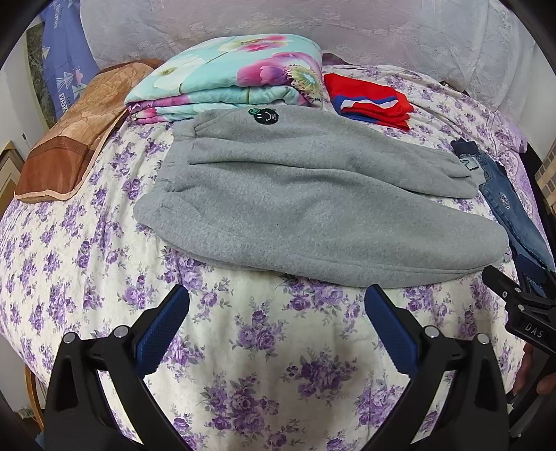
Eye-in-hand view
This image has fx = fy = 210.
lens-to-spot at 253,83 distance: 33.2 cm
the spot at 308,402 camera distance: 15.5 cm
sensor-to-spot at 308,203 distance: 26.4 cm
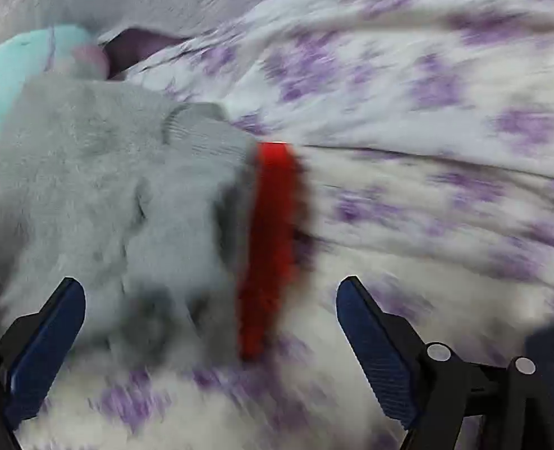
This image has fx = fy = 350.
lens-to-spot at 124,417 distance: 19.4 cm
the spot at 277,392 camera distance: 19.6 cm
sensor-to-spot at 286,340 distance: 21.5 cm
